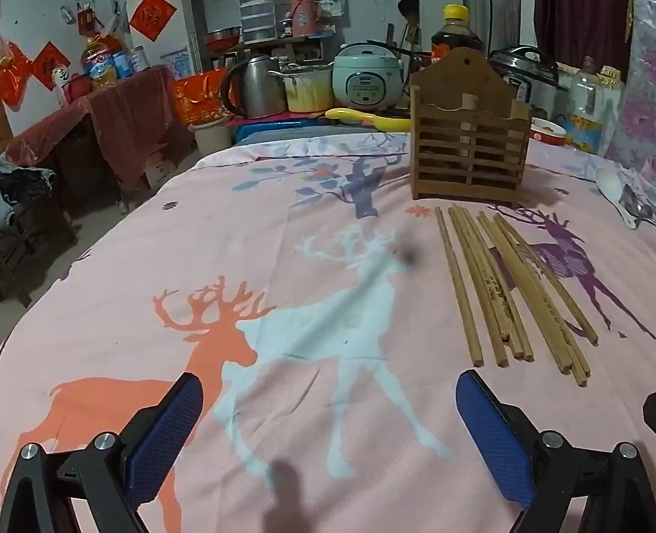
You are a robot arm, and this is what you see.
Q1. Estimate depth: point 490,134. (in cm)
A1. 30.5 centimetres

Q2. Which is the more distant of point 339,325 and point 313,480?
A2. point 339,325

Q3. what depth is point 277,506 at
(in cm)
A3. 11.1 centimetres

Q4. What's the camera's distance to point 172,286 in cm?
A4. 24.8 centimetres

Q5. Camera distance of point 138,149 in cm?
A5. 146.1 centimetres

